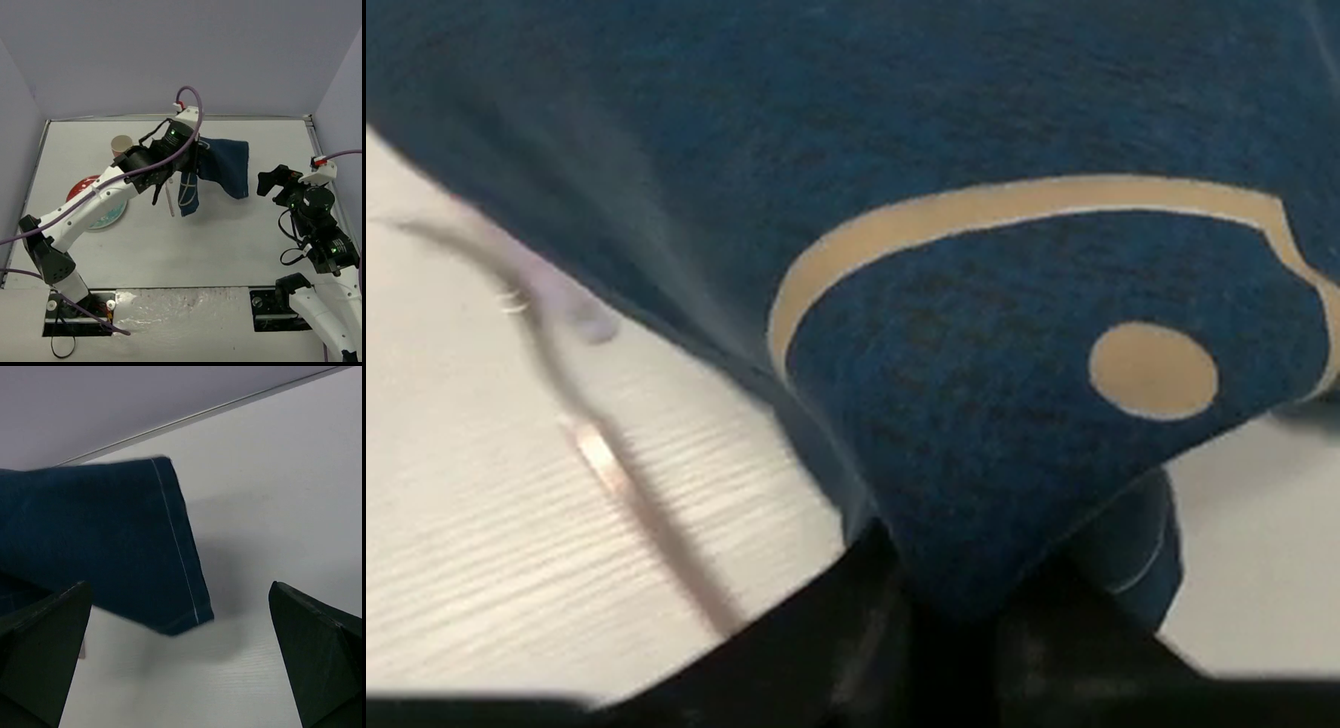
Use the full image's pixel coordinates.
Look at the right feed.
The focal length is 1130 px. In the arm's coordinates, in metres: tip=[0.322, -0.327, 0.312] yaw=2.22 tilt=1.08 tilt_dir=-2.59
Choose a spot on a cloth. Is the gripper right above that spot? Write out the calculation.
Cloth: pixel (971, 212)
Going straight down, the gripper lands at: (974, 502)
Gap right in the picture ~ -0.005 m
Gap up in the picture ~ 0.029 m
Picture right, in the arm's axes = (cos(yaw), sin(yaw)) = (cos(2.22), sin(2.22)) = (-0.605, 0.797)
Picture up, in the arm's axes = (-sin(yaw), cos(yaw)) = (-0.797, -0.605)
Move = gap right * picture right + gap up * picture up = -0.005 * (-0.605, 0.797) + 0.029 * (-0.797, -0.605) = (-0.020, -0.022) m
Target = tip + move = (0.322, -0.327) + (-0.020, -0.022) = (0.302, -0.349) m
Distance to move = sqrt((-0.020)**2 + (-0.022)**2) = 0.030 m
Lined up (within 0.02 m)? 0.030 >= 0.02, so no
